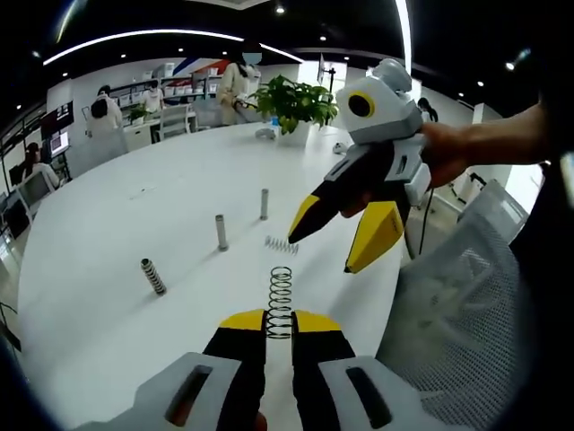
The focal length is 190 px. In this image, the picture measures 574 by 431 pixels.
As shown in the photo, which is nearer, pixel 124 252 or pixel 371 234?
pixel 371 234

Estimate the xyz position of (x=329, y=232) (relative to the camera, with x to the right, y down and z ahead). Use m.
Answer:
(0.086, 0.015, 0.335)

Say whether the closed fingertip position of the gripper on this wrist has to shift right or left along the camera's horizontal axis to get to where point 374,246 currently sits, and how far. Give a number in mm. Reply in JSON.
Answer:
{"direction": "right", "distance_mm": 52}

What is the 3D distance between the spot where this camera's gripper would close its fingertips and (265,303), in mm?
108

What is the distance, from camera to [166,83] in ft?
11.168

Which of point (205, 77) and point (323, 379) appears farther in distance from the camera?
point (205, 77)

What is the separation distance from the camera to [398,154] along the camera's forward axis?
0.127 metres

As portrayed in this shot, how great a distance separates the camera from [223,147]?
730 millimetres

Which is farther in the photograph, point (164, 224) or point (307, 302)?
point (164, 224)

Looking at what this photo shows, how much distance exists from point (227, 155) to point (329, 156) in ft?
1.370

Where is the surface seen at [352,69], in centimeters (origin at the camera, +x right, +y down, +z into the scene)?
(206.6, -454.0, 391.5)

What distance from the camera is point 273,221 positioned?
13.64 inches

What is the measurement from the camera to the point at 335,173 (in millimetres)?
180

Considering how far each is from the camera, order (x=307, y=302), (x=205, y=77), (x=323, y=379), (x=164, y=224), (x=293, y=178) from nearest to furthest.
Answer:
(x=323, y=379) → (x=307, y=302) → (x=164, y=224) → (x=293, y=178) → (x=205, y=77)

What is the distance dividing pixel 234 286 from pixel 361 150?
0.217 m

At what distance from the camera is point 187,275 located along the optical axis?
0.230 m

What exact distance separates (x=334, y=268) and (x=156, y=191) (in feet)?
1.447

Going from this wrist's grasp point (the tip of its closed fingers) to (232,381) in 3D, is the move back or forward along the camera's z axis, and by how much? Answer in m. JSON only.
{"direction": "back", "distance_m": 0.071}

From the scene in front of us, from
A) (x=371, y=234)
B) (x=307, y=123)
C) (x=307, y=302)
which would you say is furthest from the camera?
(x=307, y=123)

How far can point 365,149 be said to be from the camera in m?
0.167

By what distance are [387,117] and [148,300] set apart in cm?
33.0

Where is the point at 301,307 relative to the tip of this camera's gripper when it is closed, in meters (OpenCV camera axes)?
(0.020, 0.042, 0.097)

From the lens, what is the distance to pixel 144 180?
1.476 ft

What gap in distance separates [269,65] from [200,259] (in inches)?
263.33

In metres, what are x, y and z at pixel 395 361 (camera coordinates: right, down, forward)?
(0.148, 0.179, 0.164)

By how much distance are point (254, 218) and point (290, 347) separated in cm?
23.3

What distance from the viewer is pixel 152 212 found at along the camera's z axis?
0.333 meters
